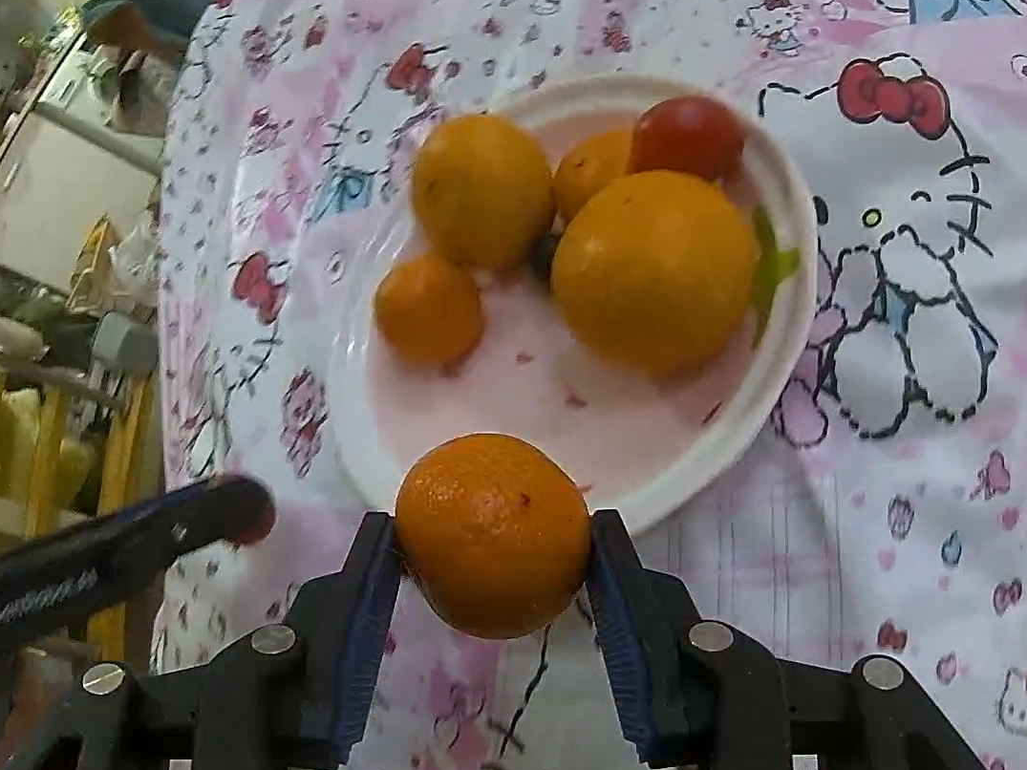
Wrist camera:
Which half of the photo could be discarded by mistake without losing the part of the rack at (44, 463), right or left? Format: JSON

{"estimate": "right"}

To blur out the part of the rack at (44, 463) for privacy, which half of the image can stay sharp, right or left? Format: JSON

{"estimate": "right"}

